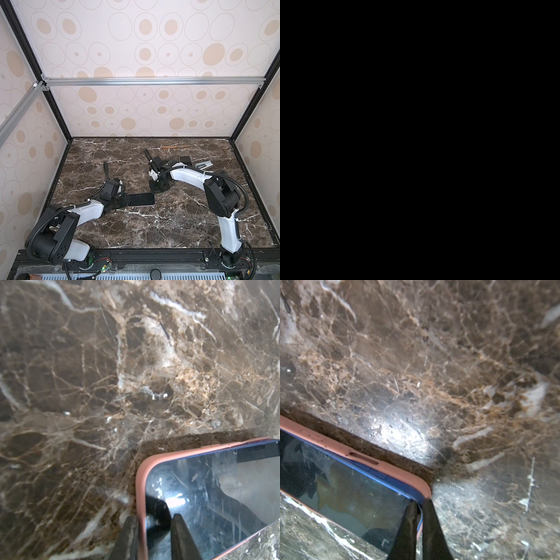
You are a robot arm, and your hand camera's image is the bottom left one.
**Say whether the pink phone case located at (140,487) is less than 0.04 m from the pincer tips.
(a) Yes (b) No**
a

